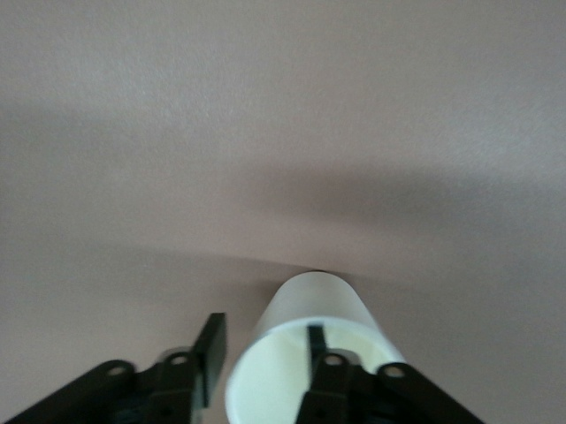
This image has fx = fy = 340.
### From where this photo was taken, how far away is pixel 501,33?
I'd estimate 0.19 metres.

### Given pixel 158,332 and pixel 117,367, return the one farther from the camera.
Pixel 158,332 is further away.

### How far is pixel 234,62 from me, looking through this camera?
The depth is 0.19 metres.

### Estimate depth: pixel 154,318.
The depth is 0.23 metres.

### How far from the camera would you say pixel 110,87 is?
Looks like 0.20 metres.

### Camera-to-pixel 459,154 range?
It's roughly 0.20 metres from the lens.

